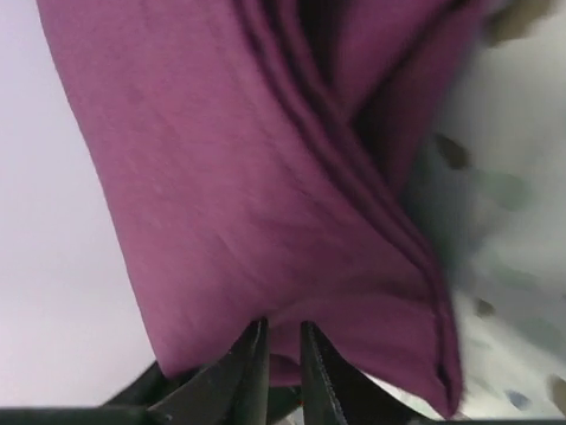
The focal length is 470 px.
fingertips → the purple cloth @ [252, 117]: 71 millimetres.
